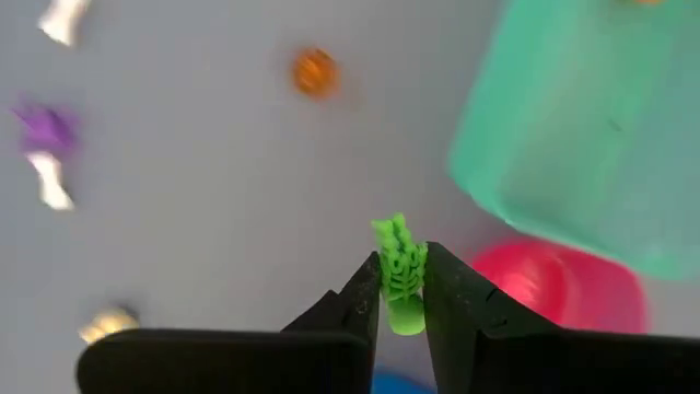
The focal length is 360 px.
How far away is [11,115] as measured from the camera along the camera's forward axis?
0.167 metres

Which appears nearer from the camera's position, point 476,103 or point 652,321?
point 476,103

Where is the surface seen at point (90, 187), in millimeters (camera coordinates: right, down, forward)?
(-135, -7, 180)

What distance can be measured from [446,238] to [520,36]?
0.411 feet

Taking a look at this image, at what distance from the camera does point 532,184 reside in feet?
0.739

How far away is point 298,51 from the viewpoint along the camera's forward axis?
0.601ft

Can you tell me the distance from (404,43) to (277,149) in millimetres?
90

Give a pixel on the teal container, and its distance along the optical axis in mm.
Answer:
[592, 130], 224 mm

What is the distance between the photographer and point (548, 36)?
0.205 m

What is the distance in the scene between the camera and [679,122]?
0.208m

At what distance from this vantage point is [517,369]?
0.045m

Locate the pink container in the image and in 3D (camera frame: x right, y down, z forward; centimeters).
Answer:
(563, 290), at (14.4, 6.1, 24.0)

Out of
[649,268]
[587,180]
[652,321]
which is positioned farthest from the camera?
[652,321]

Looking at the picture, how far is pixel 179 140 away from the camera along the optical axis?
0.599ft

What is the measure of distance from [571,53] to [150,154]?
9.68 inches

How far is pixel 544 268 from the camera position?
0.763 feet

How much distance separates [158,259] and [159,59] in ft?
0.344

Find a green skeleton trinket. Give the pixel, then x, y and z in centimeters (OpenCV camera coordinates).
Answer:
(399, 268), at (1.2, 1.8, 9.5)

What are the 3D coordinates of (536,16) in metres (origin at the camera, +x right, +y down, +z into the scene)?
(0.105, -0.105, 0.201)

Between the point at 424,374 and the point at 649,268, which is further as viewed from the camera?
the point at 424,374
